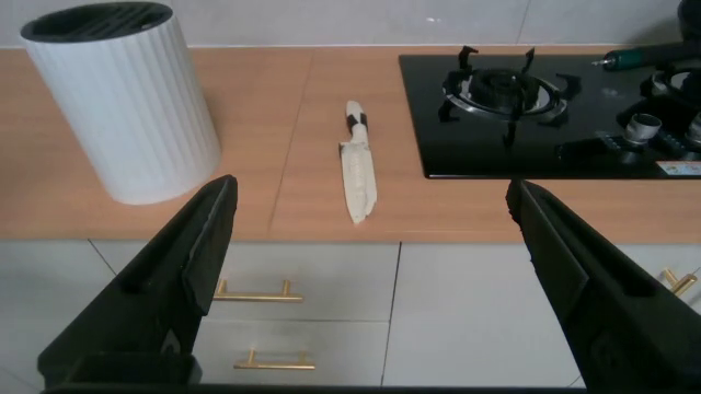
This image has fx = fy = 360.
How long would a straight line from point (31,200) to the knife at pixel (358,174) be? Measure in millimetres. Reply in plain English.
=> Straight line: 428 mm.
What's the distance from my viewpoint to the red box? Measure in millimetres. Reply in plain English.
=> The camera can't see the red box from here.
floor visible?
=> Nope
In this picture, how far from the camera is the holder? Measure in millimetres. Reply in plain English.
=> It's about 356 mm away.
